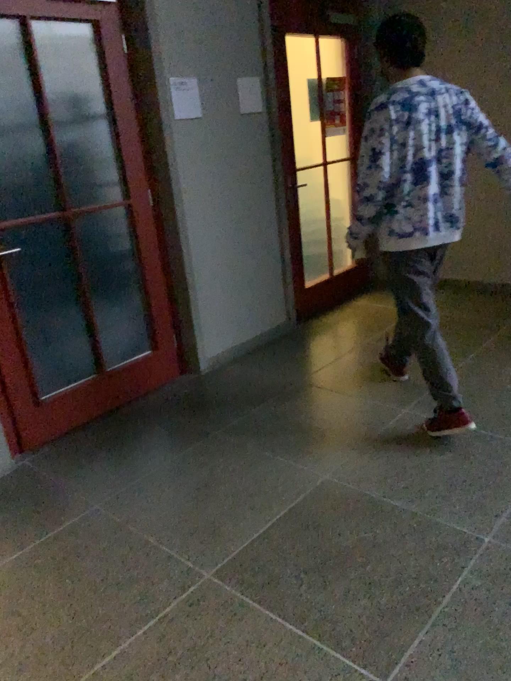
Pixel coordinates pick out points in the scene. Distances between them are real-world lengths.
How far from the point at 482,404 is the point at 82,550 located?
196 cm

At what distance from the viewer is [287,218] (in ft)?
13.3

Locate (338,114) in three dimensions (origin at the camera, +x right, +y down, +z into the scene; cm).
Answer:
(66, -171, 445)

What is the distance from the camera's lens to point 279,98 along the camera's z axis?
3.82 meters

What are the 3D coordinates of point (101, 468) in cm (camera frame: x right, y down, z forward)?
(-71, 63, 263)

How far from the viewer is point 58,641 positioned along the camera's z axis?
1724mm

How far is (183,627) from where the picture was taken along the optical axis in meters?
1.73

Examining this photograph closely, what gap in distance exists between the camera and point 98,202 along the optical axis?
299 cm

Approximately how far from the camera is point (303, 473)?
2.43m

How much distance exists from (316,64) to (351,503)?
10.8ft

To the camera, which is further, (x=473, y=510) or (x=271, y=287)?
(x=271, y=287)

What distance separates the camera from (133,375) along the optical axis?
129 inches

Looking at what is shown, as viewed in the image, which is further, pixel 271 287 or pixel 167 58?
pixel 271 287

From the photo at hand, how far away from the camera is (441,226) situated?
2449 mm

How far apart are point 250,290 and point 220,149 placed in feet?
3.08

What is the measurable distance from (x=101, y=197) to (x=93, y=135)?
1.03ft

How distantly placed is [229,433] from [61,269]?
1.18 metres

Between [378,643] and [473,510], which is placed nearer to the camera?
[378,643]

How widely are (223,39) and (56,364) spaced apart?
2124 millimetres

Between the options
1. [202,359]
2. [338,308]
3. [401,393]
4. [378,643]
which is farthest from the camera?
[338,308]

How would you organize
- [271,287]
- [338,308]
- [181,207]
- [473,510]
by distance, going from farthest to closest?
[338,308]
[271,287]
[181,207]
[473,510]

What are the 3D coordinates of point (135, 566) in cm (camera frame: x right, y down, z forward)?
(-42, 82, 200)

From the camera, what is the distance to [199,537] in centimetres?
211
